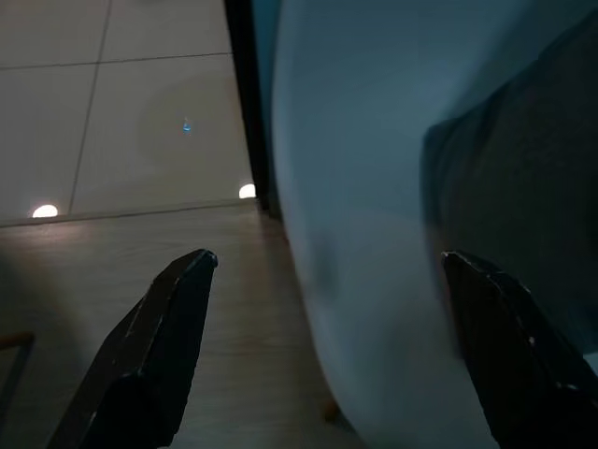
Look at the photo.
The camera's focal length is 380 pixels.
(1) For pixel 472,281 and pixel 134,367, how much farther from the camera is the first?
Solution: 3.0 centimeters
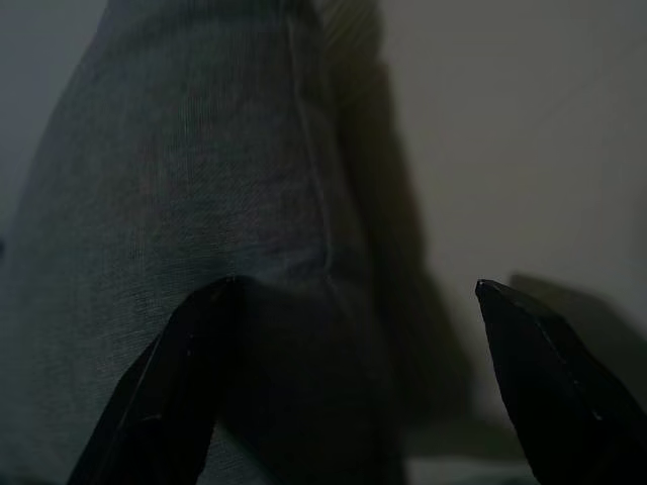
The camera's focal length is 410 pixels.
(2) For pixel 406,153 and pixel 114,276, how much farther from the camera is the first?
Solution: 5.3 centimeters
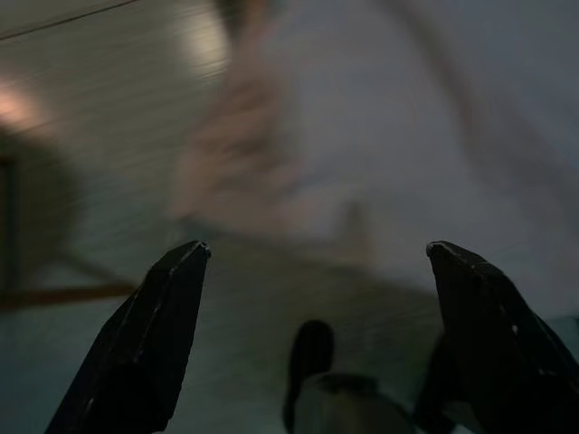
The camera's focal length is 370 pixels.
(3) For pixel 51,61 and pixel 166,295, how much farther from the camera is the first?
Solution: 79.9 centimeters
